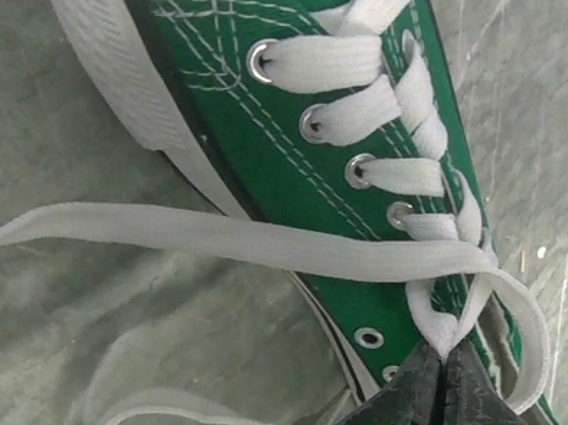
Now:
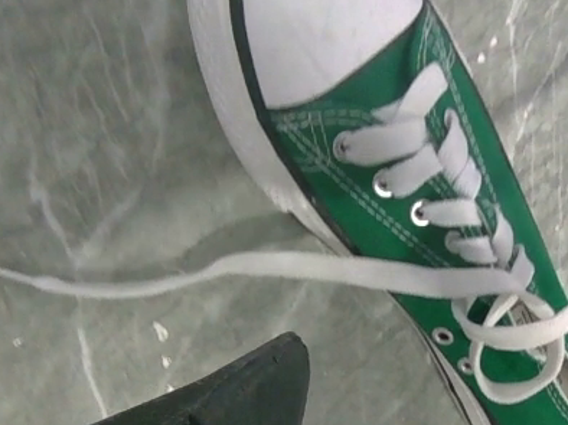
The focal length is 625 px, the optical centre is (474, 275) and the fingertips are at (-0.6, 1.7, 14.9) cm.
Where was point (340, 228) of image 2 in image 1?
[241, 182]
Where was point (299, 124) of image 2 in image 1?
[194, 13]
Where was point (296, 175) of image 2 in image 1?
[179, 94]
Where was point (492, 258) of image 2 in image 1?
[456, 243]
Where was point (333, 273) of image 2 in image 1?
[221, 245]
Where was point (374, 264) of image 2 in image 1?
[285, 237]
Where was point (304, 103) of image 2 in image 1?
out of view
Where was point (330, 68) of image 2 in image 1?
out of view
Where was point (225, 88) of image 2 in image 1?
out of view
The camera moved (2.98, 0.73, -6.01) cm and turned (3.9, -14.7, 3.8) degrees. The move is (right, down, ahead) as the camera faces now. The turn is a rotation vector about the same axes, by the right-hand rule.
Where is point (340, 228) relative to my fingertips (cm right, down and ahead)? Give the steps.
Match in image 1: (241, 182)
Lens distortion: small
With the camera's turn undone = (241, 182) rotated by (-3.9, 14.7, -3.8) degrees = (408, 239)
Parallax in x = 408 - 340 = 68 px
Pixels from centre = 408 - 474 = -66 px
Depth = (focal length × move right - pixels from centre × move ahead) / parallax = (625 × 2.98 - (-66) × (-6.01)) / 68 = (1862.5 - 396.66) / 68 = 1465.84 / 68 = 21.6 cm
Right of the camera = (x - centre x) × depth / focal length = (340 - 474) × 21.6 / 625 = -4.6 cm
Down from the camera = (y - centre y) × depth / focal length = (228 - 275) × 21.6 / 625 = -1.6 cm
From the fingertips = (right, down, depth) - fingertips = (-4.6, -1.6, 21.6) - (-0.6, 1.7, 14.9) = (-4.0, -3.3, 6.7) cm
Would closing now pinch that exact spot? no
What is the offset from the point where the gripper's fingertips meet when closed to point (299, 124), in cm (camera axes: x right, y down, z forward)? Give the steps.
Match in image 1: (194, 13)
Lens distortion: small
With the camera's turn undone = (194, 13) rotated by (-3.9, 14.7, -3.8) degrees = (361, 92)
Parallax in x = 361 - 299 = 62 px
Pixels from centre = 361 - 474 = -113 px
Depth = (focal length × move right - pixels from centre × move ahead) / parallax = (625 × 2.98 - (-113) × (-6.01)) / 62 = (1862.5 - 679.13) / 62 = 1183.37 / 62 = 19.1 cm
Right of the camera = (x - centre x) × depth / focal length = (299 - 474) × 19.1 / 625 = -5.3 cm
Down from the camera = (y - centre y) × depth / focal length = (124 - 275) × 19.1 / 625 = -4.6 cm
From the fingertips = (right, down, depth) - fingertips = (-5.3, -4.6, 19.1) - (-0.6, 1.7, 14.9) = (-4.7, -6.3, 4.2) cm
Would closing now pinch that exact spot? no
